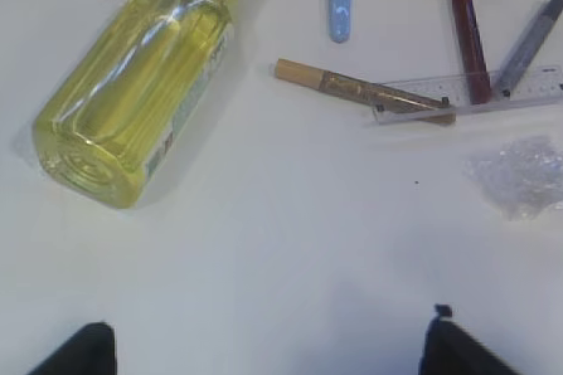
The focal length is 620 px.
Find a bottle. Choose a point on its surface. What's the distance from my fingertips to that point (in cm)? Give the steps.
Where the fingertips would meet: pixel (270, 364), depth ≈ 12.0 cm
Bottle: pixel (116, 115), depth ≈ 31.7 cm
Forward = object depth - fingertip depth = 31.7 - 12.0 = 19.7 cm
Right of the fingertips ≈ -7.5 cm
Down from the fingertips ≈ -7.6 cm
Total distance = sqrt(forward^2 + right^2 + down^2) = sqrt(19.7^2 + (-7.5)^2 + (-7.6)^2) = 22.4 cm
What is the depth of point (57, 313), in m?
0.325
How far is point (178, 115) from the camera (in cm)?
34.5
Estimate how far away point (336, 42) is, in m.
0.445
